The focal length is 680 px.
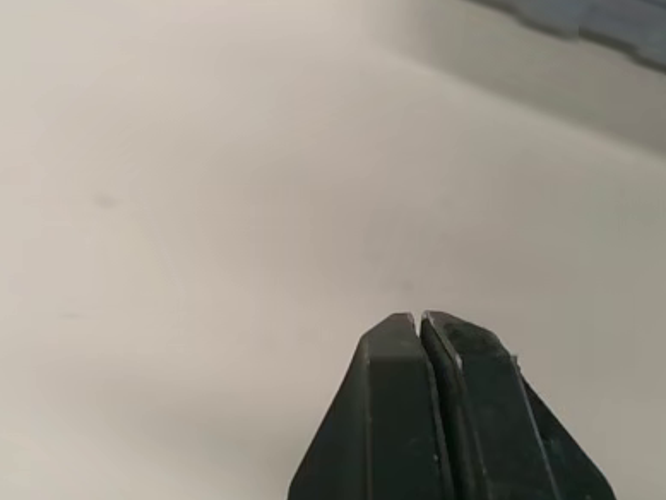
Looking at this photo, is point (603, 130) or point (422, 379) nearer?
point (422, 379)

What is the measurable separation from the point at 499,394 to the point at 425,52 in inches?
3.84

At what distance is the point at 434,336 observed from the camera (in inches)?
3.18

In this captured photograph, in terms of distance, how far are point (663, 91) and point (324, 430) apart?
0.114 m

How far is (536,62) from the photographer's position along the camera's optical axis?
14.6 cm

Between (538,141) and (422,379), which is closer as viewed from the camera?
(422,379)

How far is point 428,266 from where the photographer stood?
0.450 ft

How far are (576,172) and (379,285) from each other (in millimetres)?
48

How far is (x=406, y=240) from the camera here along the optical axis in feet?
0.454

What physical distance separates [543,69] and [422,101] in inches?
1.08

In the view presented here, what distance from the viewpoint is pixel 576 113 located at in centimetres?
14.3

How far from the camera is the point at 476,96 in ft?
0.475

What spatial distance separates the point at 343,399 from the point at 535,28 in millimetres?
105

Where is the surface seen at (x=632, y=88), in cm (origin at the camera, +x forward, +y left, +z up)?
(14.4, -6.5, 3.5)

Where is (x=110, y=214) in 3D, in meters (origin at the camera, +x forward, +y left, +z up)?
(0.143, 0.046, 0.007)

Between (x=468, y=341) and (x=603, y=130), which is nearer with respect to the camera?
(x=468, y=341)

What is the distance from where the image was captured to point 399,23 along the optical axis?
14.9cm

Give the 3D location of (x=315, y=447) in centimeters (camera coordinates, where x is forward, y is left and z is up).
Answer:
(7.1, 0.2, -2.1)

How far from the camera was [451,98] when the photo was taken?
0.475 feet

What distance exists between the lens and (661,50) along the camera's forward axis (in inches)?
5.35

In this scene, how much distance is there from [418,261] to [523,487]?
81mm
